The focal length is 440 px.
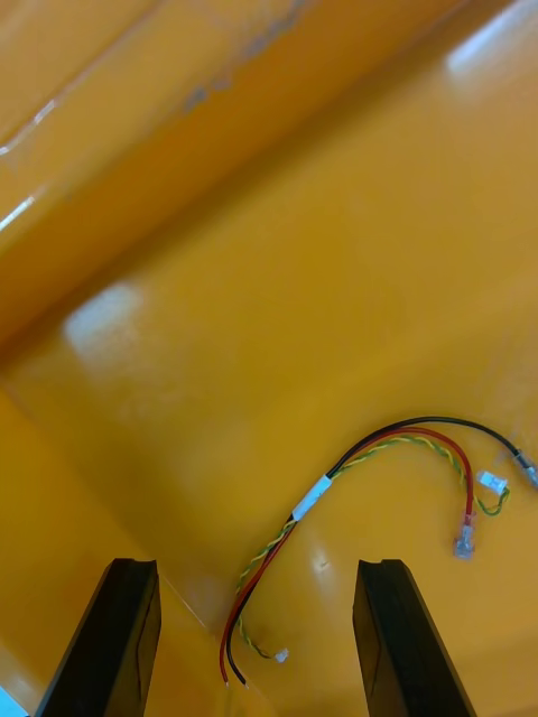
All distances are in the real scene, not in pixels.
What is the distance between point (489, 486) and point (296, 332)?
9.6 cm

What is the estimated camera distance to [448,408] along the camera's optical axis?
0.531 feet

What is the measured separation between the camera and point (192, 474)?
0.608ft

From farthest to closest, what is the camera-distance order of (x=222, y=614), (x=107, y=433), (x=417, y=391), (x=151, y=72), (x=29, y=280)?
(x=222, y=614) > (x=107, y=433) > (x=417, y=391) > (x=29, y=280) > (x=151, y=72)

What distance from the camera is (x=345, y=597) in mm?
194

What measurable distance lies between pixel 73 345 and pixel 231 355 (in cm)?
6.4

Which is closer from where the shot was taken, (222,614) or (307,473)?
(307,473)

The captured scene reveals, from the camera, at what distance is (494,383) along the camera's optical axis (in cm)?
15.7

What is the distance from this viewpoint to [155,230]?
0.151 metres

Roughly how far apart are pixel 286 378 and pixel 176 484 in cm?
6.8

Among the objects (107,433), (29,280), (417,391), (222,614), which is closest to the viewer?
(29,280)

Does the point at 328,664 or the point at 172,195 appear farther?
the point at 328,664

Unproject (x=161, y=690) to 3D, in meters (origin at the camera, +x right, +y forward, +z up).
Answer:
(-0.039, 0.176, -0.134)

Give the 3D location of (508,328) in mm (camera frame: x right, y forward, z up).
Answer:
(85, 150, 10)

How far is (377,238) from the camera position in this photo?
14.7cm

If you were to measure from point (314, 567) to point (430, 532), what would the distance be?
0.170 feet

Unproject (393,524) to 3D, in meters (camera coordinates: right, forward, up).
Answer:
(0.055, 0.180, -0.068)

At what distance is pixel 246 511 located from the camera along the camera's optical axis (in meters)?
0.188

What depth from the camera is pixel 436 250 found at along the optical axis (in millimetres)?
146

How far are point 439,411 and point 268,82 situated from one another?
0.122 m

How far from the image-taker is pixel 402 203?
0.468ft

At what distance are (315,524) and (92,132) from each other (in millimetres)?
161

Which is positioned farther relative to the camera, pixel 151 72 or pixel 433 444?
pixel 433 444
